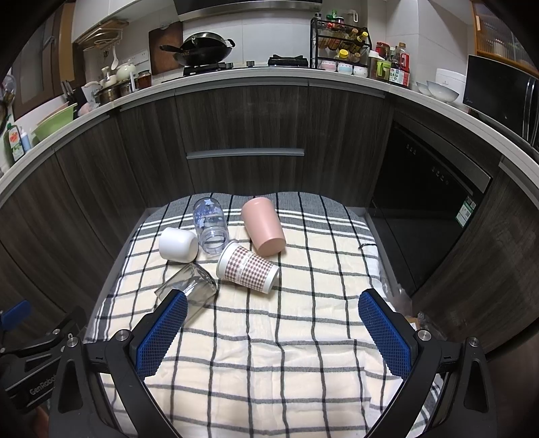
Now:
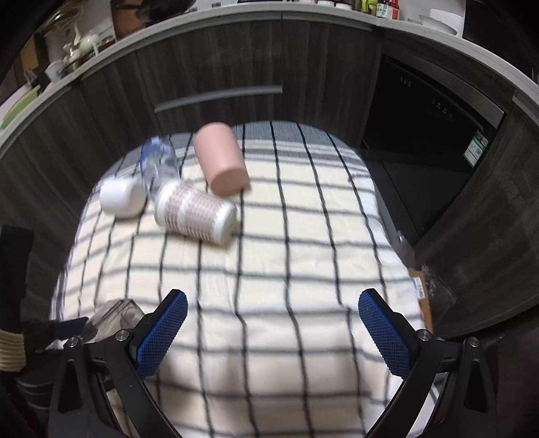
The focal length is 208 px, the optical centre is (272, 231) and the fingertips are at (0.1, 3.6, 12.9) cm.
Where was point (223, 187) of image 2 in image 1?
[267, 251]
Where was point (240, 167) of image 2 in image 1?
[280, 237]
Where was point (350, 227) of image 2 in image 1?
[358, 284]
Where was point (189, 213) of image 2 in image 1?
[246, 270]
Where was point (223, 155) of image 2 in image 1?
[268, 226]
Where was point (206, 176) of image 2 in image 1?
[253, 239]
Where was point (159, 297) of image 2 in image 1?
[214, 329]
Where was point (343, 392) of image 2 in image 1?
[350, 398]
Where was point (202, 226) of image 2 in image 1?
[255, 280]
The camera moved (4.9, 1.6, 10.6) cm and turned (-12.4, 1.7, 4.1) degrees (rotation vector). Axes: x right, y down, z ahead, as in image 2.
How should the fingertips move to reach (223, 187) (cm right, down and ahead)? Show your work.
Same point in image 1: (267, 251)
Lens distortion: small
Corrected for the turn = (267, 251) rotated by (12.4, -1.7, -4.1) degrees = (261, 206)
Parallax in x = 261 - 223 = 38 px
Pixels from centre = 261 - 272 = -11 px
Depth = (focal length · move right - pixels from centre · move ahead) / parallax = (208 · 4.9 - (-11) · 10.6) / 38 = (1019.2 - (-116.6)) / 38 = 1135.8 / 38 = 29.9 cm
Right of the camera ≈ -7.4 cm
Down from the camera ≈ -6.6 cm
Offset = (right, down, depth) - fingertips = (-7.4, -6.6, 29.9) - (0.1, 3.6, 12.9) = (-7.5, -10.2, 17.0) cm
Would closing now pinch that exact spot? no
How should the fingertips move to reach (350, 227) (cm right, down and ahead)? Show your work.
Same point in image 1: (358, 284)
Lens distortion: small
Corrected for the turn = (358, 284) rotated by (12.4, -1.7, -4.1) degrees = (350, 232)
Parallax in y = 232 - 227 = 5 px, too small to triangulate
Depth by eye ≈ 27.5 cm
Right of the camera ≈ 10.8 cm
Down from the camera ≈ -0.6 cm
Offset = (right, down, depth) - fingertips = (10.8, -0.6, 27.5) - (0.1, 3.6, 12.9) = (10.7, -4.2, 14.6) cm
Would closing now pinch that exact spot? no
